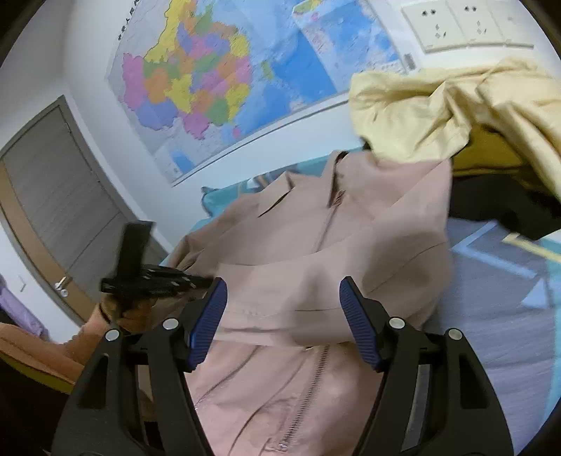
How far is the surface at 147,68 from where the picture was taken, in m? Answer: 0.44
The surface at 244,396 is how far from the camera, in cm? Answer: 15
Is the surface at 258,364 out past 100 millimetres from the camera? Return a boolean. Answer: True
